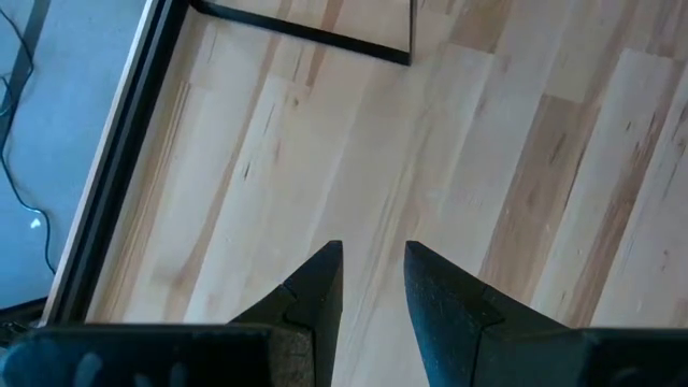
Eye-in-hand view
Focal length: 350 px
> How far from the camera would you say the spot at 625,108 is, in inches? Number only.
10.3
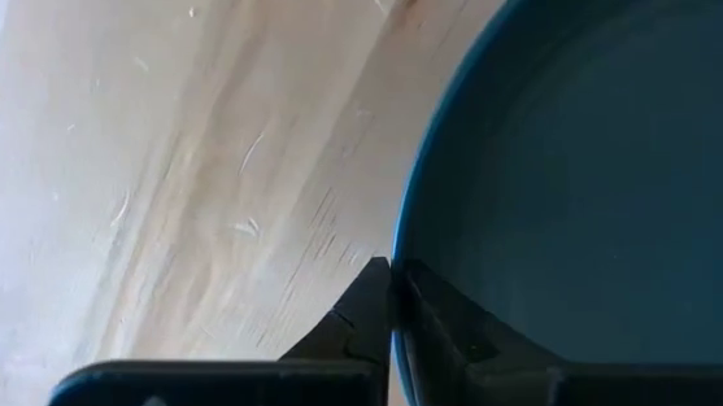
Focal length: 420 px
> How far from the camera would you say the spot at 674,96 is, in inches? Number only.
4.5
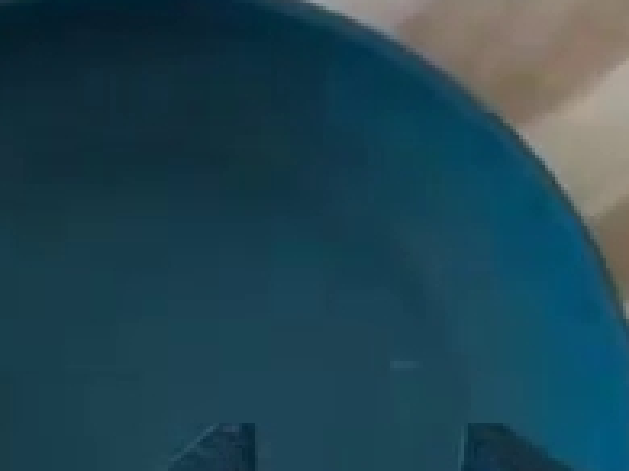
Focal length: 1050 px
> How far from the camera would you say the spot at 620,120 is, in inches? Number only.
8.7
